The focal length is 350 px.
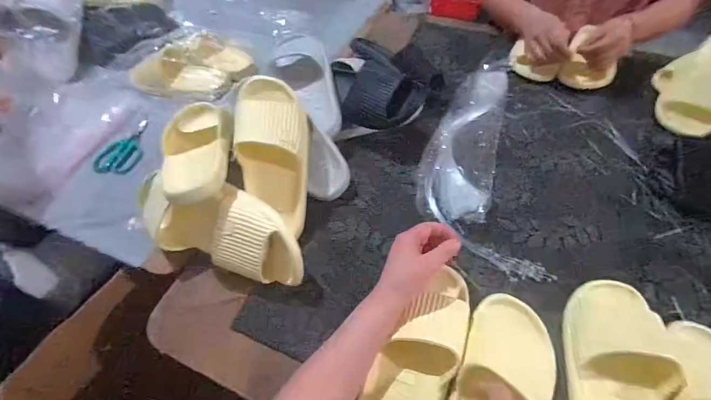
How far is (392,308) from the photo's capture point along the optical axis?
16.68 inches

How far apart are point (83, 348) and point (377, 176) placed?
533 mm

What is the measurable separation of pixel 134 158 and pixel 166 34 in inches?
14.30

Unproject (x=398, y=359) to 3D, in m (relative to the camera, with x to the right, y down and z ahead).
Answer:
(0.054, 0.200, 0.442)

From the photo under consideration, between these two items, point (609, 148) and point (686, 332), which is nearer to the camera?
point (686, 332)

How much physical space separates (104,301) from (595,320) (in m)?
0.712

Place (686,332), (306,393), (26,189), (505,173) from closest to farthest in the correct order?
(306,393) < (686,332) < (505,173) < (26,189)

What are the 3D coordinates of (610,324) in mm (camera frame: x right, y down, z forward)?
(318, 155, 439)

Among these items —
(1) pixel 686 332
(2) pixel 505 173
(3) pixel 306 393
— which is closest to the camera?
(3) pixel 306 393

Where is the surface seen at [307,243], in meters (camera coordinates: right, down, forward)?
(-0.074, 0.067, 0.548)

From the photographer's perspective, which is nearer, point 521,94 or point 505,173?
point 505,173

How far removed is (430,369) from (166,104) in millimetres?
761

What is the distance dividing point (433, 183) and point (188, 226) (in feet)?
1.300

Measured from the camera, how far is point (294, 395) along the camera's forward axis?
358 millimetres

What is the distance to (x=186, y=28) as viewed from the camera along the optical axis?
87.4 centimetres

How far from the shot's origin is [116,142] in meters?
0.680

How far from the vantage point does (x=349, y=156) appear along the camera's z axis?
2.124 feet

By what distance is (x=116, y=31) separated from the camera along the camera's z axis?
874 millimetres

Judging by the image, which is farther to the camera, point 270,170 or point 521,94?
point 521,94

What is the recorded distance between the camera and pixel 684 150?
627 mm

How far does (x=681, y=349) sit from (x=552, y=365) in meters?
0.141

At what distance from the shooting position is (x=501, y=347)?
46.4 centimetres

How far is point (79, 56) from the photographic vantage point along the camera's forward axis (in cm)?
83.2
